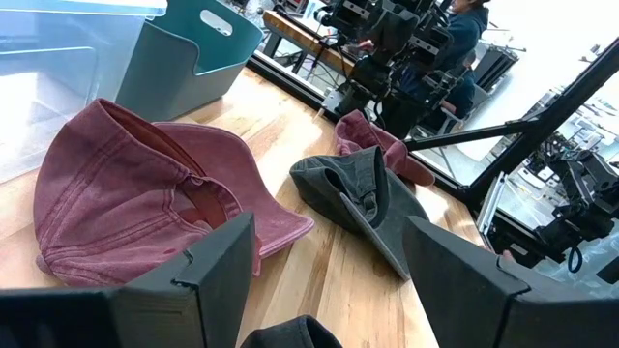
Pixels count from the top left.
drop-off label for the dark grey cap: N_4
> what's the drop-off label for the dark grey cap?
N_4
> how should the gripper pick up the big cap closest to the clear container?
pinch it gently by the brim
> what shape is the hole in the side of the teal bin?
it's a rounded, elongated oval.
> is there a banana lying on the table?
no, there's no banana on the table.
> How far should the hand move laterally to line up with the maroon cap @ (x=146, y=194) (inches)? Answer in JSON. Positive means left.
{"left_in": 6.0}
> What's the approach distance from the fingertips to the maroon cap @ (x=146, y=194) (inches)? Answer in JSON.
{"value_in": 5.9}
